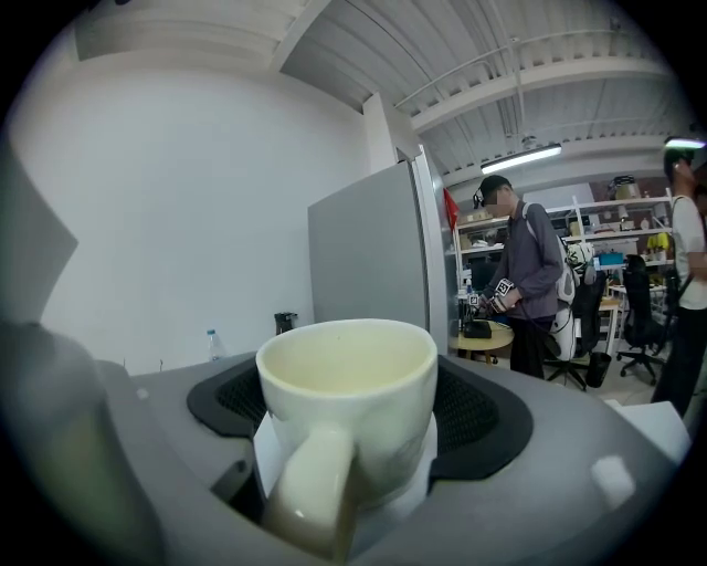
(1) What's farther from the viewpoint: the point at (478, 234) or the cup at (348, 409)?
Solution: the point at (478, 234)
(2) Check: the point at (418, 194) nearer than 20 centimeters to camera? Answer yes or no.
Solution: no
(3) Looking at this photo, what's the depth of the point at (323, 402)?
Solution: 4.9 centimeters
(4) How far into the scene is the point at (231, 207), counting from the camera?
Solution: 59.2 centimeters
(5) Would you say the point at (475, 176) or the point at (307, 181) is farther from the camera?
Solution: the point at (475, 176)
(6) What's the camera depth reading for the point at (463, 192)?
Solution: 248.5 centimeters
